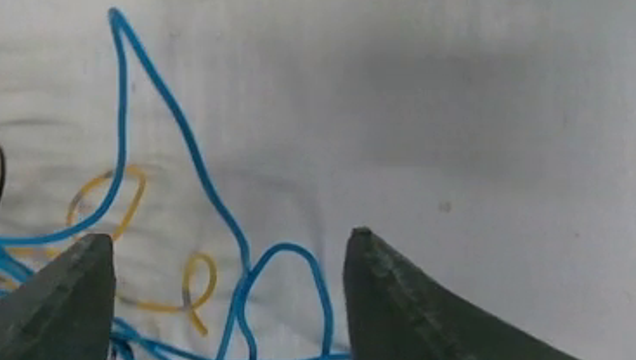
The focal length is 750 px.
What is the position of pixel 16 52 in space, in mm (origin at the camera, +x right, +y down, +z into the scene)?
(-83, -35, 196)

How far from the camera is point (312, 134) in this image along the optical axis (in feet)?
0.576

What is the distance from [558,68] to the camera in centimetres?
15.7

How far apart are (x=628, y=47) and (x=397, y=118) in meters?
0.048

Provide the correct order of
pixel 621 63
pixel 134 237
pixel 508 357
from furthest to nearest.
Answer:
pixel 134 237 → pixel 621 63 → pixel 508 357

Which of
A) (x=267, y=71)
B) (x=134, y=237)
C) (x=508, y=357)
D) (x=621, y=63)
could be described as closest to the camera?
(x=508, y=357)

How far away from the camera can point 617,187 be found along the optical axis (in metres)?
0.159

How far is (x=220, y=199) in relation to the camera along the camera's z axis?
186 millimetres

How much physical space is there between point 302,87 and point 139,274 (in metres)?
0.069

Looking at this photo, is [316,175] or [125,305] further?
[125,305]

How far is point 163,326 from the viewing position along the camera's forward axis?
0.651 ft

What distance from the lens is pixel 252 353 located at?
0.192m

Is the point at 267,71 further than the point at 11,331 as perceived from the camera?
Yes

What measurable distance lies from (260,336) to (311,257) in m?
0.026

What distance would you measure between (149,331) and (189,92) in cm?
6.7

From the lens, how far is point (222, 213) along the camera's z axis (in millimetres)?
186

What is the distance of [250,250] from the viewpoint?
18.6cm

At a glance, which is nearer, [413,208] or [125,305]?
[413,208]

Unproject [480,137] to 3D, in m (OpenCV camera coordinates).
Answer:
(0.034, -0.009, 0.165)

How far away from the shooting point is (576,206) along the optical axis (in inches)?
6.36

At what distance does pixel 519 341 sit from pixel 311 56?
9.6 centimetres

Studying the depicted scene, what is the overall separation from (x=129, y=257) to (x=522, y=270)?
9.9cm

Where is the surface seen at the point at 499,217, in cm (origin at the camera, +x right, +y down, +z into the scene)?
(3.8, 0.8, 16.7)
